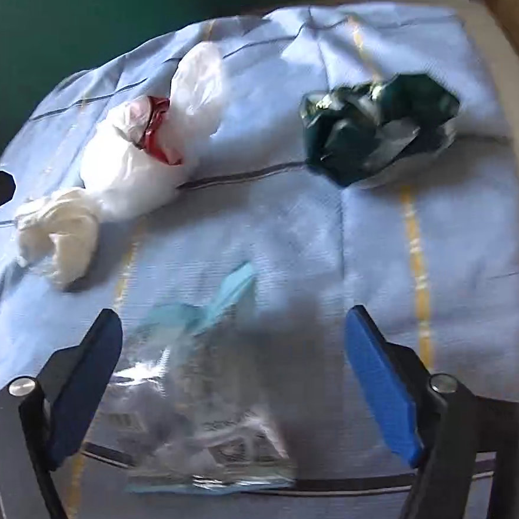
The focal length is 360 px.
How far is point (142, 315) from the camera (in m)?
0.183
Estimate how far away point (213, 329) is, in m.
0.155
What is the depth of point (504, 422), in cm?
5.6
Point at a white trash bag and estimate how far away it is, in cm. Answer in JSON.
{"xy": [147, 146], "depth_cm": 19.3}
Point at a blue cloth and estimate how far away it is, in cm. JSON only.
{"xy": [432, 252], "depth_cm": 14.7}
